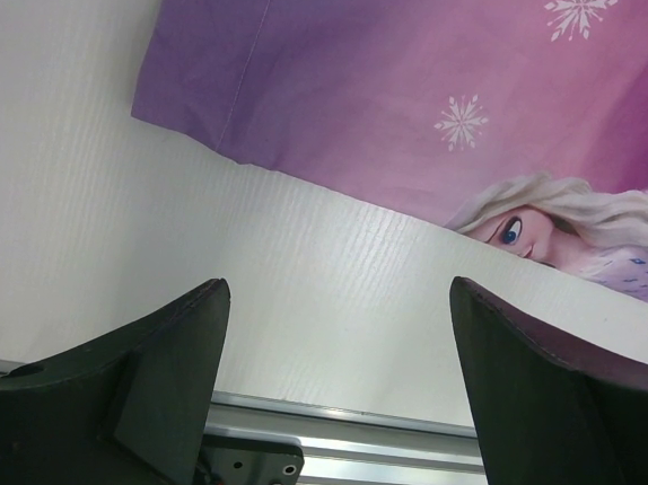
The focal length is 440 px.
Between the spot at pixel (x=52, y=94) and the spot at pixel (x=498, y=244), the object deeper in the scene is the spot at pixel (x=498, y=244).
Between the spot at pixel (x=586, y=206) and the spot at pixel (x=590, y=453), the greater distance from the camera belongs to the spot at pixel (x=586, y=206).
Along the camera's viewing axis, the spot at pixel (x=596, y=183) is 30.0 centimetres out.
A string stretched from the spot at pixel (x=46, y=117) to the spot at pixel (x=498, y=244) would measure 27.8 centimetres.
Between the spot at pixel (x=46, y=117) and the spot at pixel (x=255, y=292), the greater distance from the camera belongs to the spot at pixel (x=255, y=292).
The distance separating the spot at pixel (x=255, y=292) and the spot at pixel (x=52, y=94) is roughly 15.4 centimetres.
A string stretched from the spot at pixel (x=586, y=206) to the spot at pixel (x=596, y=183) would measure 1.8 centimetres.
